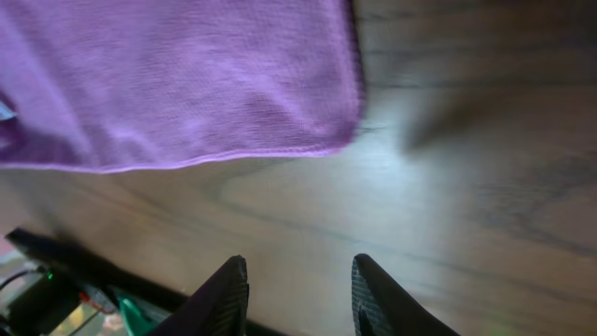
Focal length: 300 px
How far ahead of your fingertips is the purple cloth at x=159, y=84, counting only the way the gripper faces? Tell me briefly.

Roughly 0.067 m.

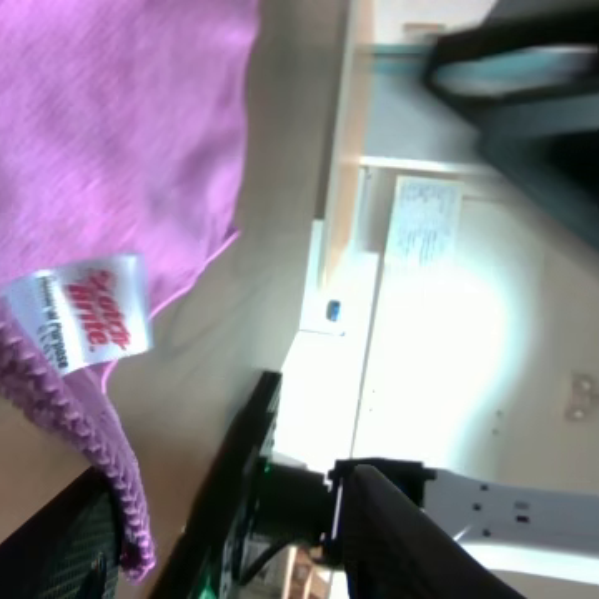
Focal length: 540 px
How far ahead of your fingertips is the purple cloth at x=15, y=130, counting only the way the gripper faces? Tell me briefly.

Roughly 0.065 m.

